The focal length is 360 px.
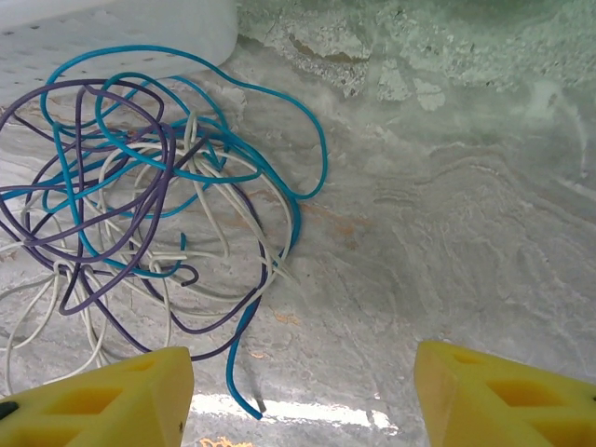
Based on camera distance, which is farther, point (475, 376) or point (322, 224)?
point (322, 224)

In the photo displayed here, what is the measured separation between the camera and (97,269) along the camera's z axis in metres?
0.183

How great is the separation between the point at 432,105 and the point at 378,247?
0.068m

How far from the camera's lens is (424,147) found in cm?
16.0

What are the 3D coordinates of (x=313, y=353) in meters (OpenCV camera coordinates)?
(0.006, 0.058, 0.162)

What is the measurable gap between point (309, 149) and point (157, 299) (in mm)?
103

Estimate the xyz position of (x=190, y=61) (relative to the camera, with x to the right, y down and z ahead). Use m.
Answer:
(-0.048, -0.072, 0.160)

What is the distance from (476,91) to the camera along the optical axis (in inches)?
6.24

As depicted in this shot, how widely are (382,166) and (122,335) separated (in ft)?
0.490

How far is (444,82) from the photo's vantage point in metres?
0.161

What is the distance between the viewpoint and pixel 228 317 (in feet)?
0.556

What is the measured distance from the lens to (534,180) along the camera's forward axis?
0.498 feet

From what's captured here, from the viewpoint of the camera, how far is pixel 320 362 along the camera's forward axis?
161 mm

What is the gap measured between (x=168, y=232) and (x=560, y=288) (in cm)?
17.5

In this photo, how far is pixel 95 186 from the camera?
0.567 ft

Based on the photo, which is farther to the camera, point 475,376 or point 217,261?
point 217,261

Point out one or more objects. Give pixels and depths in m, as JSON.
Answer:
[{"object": "worktop", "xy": [466, 233], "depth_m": 0.155}]

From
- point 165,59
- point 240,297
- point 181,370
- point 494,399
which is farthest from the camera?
point 240,297
